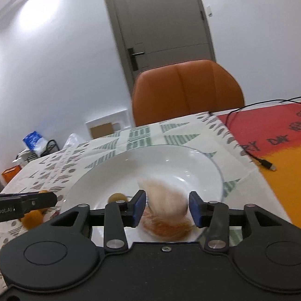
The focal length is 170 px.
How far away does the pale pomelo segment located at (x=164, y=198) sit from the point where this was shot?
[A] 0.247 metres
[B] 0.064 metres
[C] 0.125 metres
[C]
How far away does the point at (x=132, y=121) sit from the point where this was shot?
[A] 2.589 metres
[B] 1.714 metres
[B]
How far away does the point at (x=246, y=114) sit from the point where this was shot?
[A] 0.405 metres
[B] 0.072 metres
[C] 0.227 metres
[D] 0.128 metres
[A]
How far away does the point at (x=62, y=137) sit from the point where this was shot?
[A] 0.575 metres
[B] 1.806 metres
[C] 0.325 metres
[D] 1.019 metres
[B]
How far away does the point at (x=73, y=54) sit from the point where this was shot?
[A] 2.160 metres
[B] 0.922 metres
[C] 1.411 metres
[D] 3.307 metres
[C]
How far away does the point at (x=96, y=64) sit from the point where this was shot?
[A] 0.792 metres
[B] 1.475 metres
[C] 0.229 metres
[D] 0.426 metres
[B]
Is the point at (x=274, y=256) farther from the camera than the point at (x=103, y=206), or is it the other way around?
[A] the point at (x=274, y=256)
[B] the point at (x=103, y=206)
[B]
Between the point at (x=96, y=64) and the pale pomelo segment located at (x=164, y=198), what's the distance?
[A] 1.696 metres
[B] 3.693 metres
[A]
